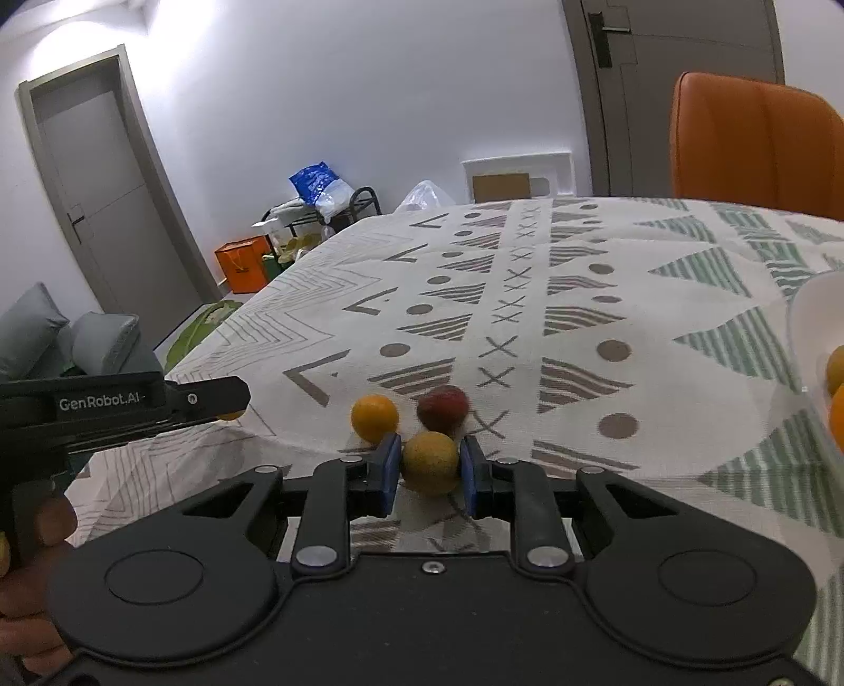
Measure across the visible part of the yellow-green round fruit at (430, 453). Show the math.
True size ≈ 2.1 cm
Opposite edges: (430, 431), (430, 495)
Apparent size = 495 - 431 = 64 px
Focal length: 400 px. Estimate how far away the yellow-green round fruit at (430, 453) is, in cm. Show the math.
Depth = focal length * true size / apparent size = 400 * 2.1 / 64 = 13.1 cm
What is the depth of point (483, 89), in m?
1.317
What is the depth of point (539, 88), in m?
1.239
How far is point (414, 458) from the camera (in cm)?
12.1
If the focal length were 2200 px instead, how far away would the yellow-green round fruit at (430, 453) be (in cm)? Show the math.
Depth = focal length * true size / apparent size = 2200 * 2.1 / 64 = 72.2 cm
